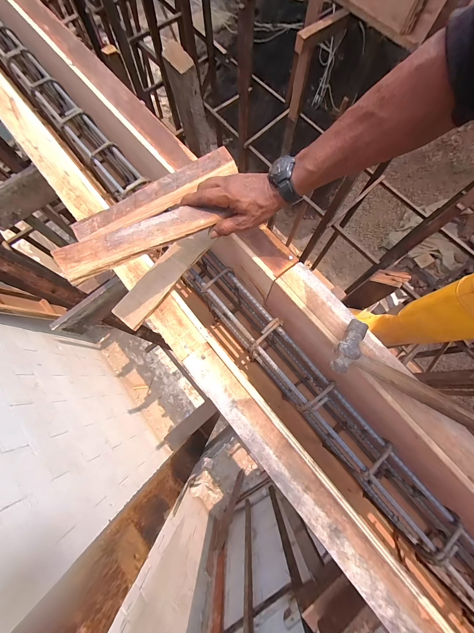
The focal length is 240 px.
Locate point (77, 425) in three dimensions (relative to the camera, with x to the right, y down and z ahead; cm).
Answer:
(-130.2, 88.9, 196.5)

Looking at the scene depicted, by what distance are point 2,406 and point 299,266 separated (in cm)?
203.5

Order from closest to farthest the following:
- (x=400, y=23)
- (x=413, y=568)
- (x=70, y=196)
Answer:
(x=70, y=196) → (x=413, y=568) → (x=400, y=23)

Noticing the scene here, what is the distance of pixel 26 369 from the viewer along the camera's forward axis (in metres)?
1.92

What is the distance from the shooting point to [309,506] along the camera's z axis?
14.30 inches

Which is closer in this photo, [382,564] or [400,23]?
[382,564]

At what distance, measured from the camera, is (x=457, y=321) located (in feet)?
1.61

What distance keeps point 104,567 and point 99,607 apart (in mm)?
32

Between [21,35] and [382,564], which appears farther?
[21,35]

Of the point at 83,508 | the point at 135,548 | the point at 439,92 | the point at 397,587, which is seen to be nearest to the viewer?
the point at 439,92

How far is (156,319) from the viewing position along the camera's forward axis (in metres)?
0.45

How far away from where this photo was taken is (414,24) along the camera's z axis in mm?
1096

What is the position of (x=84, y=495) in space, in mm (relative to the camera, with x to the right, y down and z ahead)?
(-1004, 1175, 1583)

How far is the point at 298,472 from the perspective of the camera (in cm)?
37.6

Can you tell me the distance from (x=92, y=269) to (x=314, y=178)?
312 millimetres

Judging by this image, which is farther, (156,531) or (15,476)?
(15,476)

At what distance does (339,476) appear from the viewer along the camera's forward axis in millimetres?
626

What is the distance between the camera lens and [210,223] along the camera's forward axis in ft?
1.23

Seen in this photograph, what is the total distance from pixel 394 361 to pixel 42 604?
508 mm

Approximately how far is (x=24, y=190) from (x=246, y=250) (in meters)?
0.98

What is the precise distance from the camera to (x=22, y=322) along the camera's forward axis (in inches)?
85.09

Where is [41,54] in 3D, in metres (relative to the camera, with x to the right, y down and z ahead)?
(-0.531, -0.712, 0.655)

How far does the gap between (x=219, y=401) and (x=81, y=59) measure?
87.9 cm
